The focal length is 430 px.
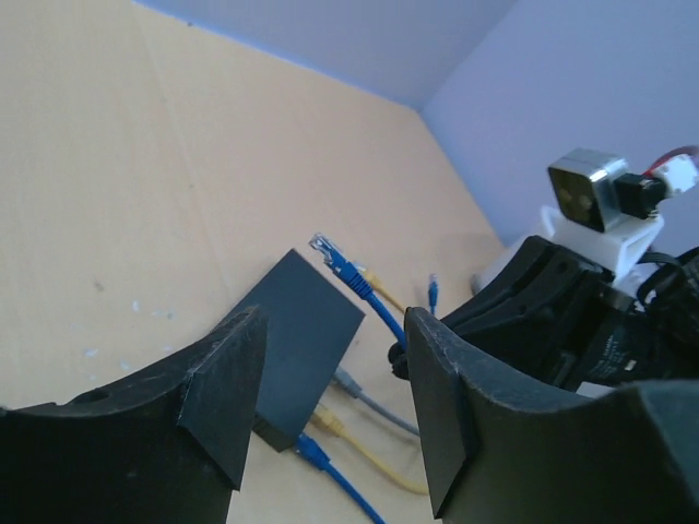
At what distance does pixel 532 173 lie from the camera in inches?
31.53

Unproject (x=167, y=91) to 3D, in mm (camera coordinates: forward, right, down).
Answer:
(475, -207, -199)

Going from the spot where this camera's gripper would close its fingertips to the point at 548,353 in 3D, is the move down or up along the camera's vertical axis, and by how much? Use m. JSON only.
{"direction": "down", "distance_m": 0.033}

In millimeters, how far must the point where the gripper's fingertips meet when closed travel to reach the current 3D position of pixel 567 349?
167

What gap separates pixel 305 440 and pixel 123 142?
0.313m

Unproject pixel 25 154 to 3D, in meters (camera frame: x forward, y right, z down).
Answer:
(0.330, -0.255, -0.089)

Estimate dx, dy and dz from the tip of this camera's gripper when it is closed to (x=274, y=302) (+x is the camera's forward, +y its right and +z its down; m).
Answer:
(0.216, -0.061, 0.013)

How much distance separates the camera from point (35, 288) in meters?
0.280

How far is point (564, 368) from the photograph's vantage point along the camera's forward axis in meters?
0.242

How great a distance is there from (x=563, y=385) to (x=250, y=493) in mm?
214

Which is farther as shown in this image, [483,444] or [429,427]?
[429,427]

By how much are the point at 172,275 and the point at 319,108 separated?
425mm

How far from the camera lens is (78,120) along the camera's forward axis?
0.378 metres

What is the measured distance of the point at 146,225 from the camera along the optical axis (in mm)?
360

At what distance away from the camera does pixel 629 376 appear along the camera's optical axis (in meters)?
0.270

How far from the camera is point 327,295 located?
40.9 cm

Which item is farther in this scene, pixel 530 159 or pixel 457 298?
pixel 530 159

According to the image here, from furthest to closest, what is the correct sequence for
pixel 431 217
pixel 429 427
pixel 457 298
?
pixel 431 217 → pixel 457 298 → pixel 429 427

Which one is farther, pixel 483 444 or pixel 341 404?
pixel 341 404

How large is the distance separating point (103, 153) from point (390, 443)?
14.35 inches

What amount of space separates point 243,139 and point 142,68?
130 mm

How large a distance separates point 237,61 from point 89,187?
1.137 feet

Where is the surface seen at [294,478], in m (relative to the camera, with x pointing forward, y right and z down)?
(0.313, -0.043, 0.155)

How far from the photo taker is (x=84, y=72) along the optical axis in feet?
1.361

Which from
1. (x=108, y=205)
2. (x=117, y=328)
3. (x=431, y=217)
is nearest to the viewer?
(x=117, y=328)

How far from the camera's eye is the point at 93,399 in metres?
0.073

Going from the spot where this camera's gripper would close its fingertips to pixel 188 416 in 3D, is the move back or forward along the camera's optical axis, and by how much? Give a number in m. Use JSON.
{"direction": "back", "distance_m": 0.068}
